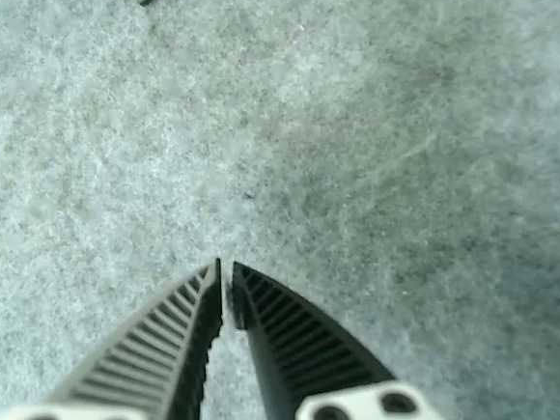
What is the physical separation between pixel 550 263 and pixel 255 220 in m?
0.097

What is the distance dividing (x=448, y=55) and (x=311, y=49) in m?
0.048

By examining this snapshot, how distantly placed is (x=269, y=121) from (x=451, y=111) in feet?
0.209

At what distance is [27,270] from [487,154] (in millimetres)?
199

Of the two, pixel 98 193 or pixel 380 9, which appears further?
pixel 98 193

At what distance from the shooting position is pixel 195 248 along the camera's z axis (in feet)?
0.569

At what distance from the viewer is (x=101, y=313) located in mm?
187

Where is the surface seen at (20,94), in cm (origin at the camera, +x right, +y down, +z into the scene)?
(-12.7, -5.7, 21.0)

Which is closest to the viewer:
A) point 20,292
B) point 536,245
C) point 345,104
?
point 536,245

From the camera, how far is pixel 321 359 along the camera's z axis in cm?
9.0

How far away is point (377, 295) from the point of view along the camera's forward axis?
14.9 cm

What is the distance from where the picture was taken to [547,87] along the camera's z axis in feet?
0.446

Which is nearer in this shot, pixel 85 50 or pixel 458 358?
pixel 458 358

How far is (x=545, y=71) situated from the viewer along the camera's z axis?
0.136 m

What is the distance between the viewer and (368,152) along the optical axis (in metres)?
0.152

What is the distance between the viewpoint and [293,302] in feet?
0.356

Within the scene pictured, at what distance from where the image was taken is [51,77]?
0.205 meters

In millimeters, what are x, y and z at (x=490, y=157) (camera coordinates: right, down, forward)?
(67, -16, 140)

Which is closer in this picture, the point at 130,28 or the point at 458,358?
the point at 458,358

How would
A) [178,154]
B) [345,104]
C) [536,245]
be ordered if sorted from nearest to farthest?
[536,245] < [345,104] < [178,154]

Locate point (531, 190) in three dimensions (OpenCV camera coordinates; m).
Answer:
(0.077, -0.006, 0.136)

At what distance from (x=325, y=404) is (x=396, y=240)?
82mm

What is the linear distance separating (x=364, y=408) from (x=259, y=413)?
0.316 ft
